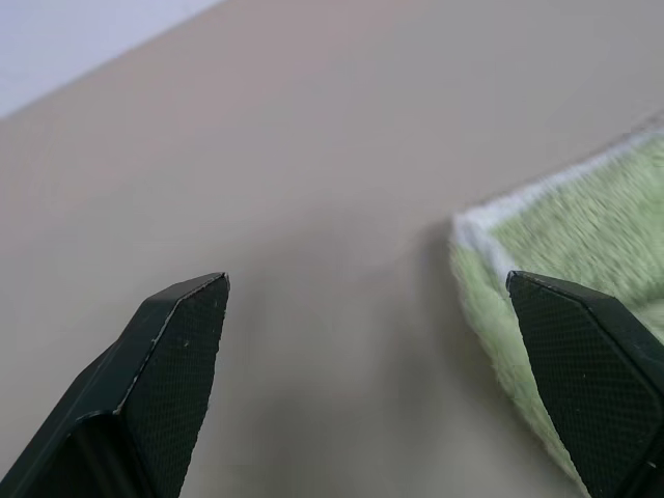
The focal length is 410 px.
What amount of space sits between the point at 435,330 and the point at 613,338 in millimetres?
74

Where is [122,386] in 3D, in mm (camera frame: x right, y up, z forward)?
(-30, -20, 58)

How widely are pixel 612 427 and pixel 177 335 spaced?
0.07 m

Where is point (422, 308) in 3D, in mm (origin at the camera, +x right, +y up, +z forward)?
(31, -20, 143)

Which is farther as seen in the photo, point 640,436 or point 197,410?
point 197,410

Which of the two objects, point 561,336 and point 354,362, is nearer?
point 561,336

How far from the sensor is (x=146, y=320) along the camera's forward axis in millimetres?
70

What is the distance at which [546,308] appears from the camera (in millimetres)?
85

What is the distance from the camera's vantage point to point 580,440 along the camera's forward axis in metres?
0.07

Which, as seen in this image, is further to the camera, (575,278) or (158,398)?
(575,278)

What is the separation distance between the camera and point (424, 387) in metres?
0.12

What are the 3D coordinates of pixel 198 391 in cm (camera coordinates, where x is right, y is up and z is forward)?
(-2.7, -2.8, 8.2)

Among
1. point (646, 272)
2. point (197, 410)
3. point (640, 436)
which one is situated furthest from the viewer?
point (646, 272)

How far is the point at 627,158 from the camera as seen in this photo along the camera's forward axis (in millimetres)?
152

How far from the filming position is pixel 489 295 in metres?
0.13

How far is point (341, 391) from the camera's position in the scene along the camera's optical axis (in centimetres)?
12.8

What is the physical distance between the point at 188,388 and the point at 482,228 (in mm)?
116

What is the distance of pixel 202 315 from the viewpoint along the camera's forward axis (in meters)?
0.09

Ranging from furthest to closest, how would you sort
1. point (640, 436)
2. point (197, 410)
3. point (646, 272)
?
point (646, 272) > point (197, 410) > point (640, 436)

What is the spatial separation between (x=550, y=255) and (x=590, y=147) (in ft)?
0.18

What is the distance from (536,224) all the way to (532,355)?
6.9cm

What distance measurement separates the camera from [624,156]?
0.15 meters

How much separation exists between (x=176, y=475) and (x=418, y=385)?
77 mm
